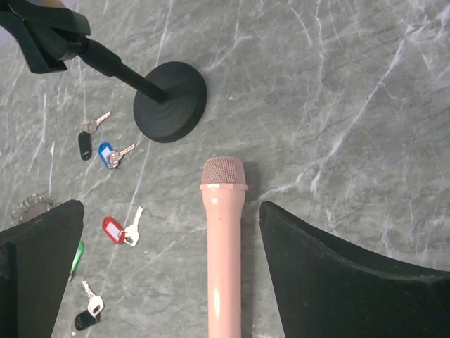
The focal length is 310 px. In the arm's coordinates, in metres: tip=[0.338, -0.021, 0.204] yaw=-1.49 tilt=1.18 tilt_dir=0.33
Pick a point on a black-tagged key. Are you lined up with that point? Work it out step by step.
Black-tagged key: pixel (85, 148)
Spot straight below the gripper: (278, 225)
Error right in the picture ≈ -0.291 m
Error up in the picture ≈ 0.128 m
Picture right, in the arm's axes = (cos(yaw), sin(yaw)) = (cos(-1.49), sin(-1.49)) = (0.081, -0.997)
Picture up, in the arm's axes = (-sin(yaw), cos(yaw)) = (0.997, 0.081)
Move = error right * picture right + error up * picture up = -0.291 * (0.081, -0.997) + 0.128 * (0.997, 0.081) = (0.104, 0.300) m
Goal = tip + move = (0.338, -0.021) + (0.104, 0.300) = (0.442, 0.279) m
Distance to move = sqrt(0.104^2 + 0.300^2) = 0.318 m
Lined up (within 0.02 m)? 0.318 >= 0.02, so no
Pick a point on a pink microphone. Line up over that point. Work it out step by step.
Pink microphone: pixel (224, 186)
Spot straight below the gripper: (278, 225)
Error right in the picture ≈ -0.037 m
Error up in the picture ≈ 0.036 m
Picture right, in the arm's axes = (cos(yaw), sin(yaw)) = (cos(-1.49), sin(-1.49)) = (0.081, -0.997)
Picture up, in the arm's axes = (-sin(yaw), cos(yaw)) = (0.997, 0.081)
Move = error right * picture right + error up * picture up = -0.037 * (0.081, -0.997) + 0.036 * (0.997, 0.081) = (0.033, 0.040) m
Goal = tip + move = (0.338, -0.021) + (0.033, 0.040) = (0.371, 0.019) m
Distance to move = sqrt(0.033^2 + 0.040^2) = 0.052 m
Already lined up (within 0.02 m)? 0.052 >= 0.02, so no
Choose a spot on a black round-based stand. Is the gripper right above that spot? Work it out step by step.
Black round-based stand: pixel (166, 120)
Spot straight below the gripper: (278, 225)
Error right in the picture ≈ -0.127 m
Error up in the picture ≈ 0.136 m
Picture right, in the arm's axes = (cos(yaw), sin(yaw)) = (cos(-1.49), sin(-1.49)) = (0.081, -0.997)
Picture up, in the arm's axes = (-sin(yaw), cos(yaw)) = (0.997, 0.081)
Move = error right * picture right + error up * picture up = -0.127 * (0.081, -0.997) + 0.136 * (0.997, 0.081) = (0.125, 0.138) m
Goal = tip + move = (0.338, -0.021) + (0.125, 0.138) = (0.463, 0.117) m
Distance to move = sqrt(0.125^2 + 0.138^2) = 0.186 m
Lined up (within 0.02 m)? 0.186 >= 0.02, so no
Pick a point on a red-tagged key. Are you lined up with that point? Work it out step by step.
Red-tagged key: pixel (112, 228)
Spot straight below the gripper: (278, 225)
Error right in the picture ≈ -0.226 m
Error up in the picture ≈ 0.002 m
Picture right, in the arm's axes = (cos(yaw), sin(yaw)) = (cos(-1.49), sin(-1.49)) = (0.081, -0.997)
Picture up, in the arm's axes = (-sin(yaw), cos(yaw)) = (0.997, 0.081)
Move = error right * picture right + error up * picture up = -0.226 * (0.081, -0.997) + 0.002 * (0.997, 0.081) = (-0.016, 0.225) m
Goal = tip + move = (0.338, -0.021) + (-0.016, 0.225) = (0.322, 0.204) m
Distance to move = sqrt((-0.016)^2 + 0.225^2) = 0.226 m
Lined up (within 0.02 m)? 0.226 >= 0.02, so no
